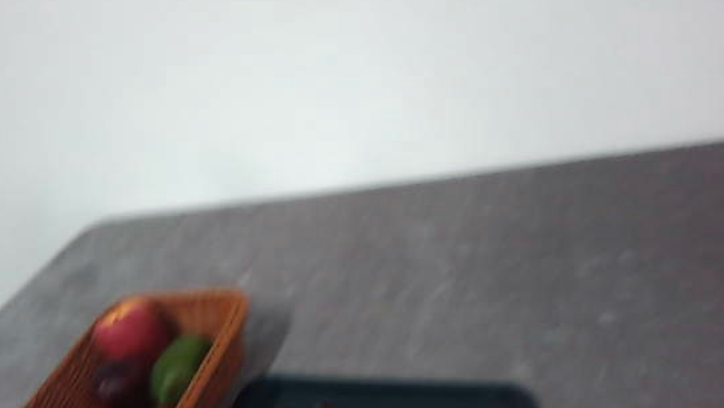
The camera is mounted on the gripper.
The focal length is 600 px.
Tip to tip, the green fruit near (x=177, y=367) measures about 7.1 cm.
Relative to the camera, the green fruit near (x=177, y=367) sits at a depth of 56.7 cm.
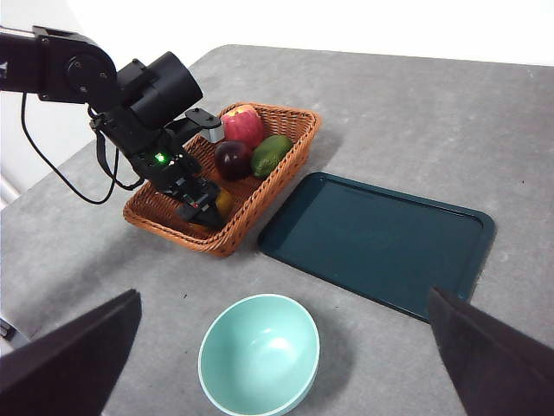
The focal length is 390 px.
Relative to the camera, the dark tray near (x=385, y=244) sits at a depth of 48.7 cm.
